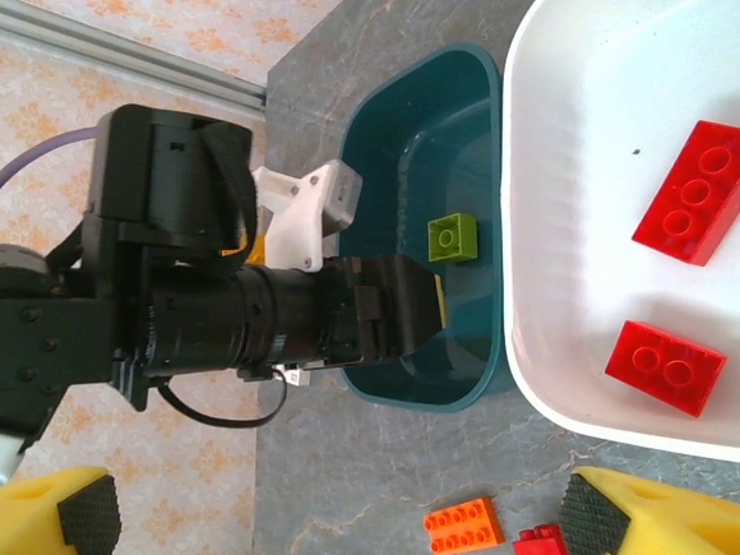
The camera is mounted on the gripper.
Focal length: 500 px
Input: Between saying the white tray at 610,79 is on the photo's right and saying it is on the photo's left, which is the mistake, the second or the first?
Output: The second
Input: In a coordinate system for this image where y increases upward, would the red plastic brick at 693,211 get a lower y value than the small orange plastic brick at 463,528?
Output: No
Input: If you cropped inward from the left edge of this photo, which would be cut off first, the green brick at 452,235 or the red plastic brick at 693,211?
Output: The green brick
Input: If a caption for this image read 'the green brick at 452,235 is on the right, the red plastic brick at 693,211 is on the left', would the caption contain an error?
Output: Yes
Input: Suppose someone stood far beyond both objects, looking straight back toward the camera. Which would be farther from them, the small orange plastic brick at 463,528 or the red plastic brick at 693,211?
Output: The red plastic brick
